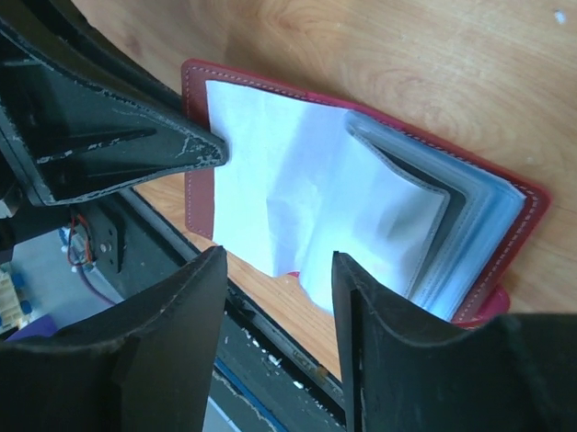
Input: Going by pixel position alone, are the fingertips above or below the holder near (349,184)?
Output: below
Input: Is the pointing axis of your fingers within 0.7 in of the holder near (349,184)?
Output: no
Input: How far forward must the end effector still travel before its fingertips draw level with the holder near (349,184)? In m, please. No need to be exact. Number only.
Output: 0.03
